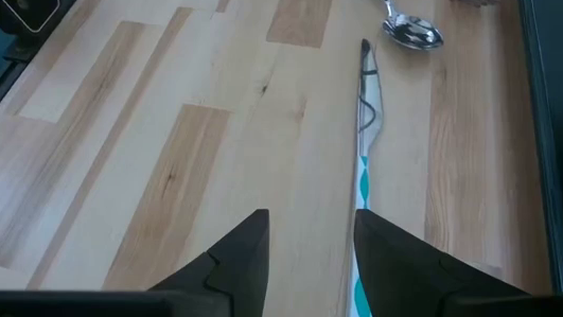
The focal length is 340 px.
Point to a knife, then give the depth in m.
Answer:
(365, 128), 0.236 m

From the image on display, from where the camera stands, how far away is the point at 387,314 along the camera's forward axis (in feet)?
0.265

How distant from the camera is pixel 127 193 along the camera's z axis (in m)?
0.221

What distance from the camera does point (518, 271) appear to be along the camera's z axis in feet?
0.631

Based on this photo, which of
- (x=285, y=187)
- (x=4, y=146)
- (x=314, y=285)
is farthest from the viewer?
(x=4, y=146)

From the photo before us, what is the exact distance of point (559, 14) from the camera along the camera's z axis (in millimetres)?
281

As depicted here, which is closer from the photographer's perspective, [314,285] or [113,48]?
[314,285]

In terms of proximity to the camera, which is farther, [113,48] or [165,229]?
[113,48]

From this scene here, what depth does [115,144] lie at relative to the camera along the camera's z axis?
239 millimetres

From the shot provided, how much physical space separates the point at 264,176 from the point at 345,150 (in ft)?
0.186

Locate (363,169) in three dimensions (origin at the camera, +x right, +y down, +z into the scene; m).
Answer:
(0.051, 0.007, 0.218)

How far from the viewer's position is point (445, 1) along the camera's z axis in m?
0.297

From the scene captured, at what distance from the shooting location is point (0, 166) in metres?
0.233

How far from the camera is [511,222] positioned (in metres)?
0.206

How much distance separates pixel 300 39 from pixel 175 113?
0.382 ft

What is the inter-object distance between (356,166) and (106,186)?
0.164 m

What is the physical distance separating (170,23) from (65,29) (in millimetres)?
92

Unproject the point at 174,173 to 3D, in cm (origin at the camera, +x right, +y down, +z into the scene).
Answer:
(-7.1, 1.0, 22.7)
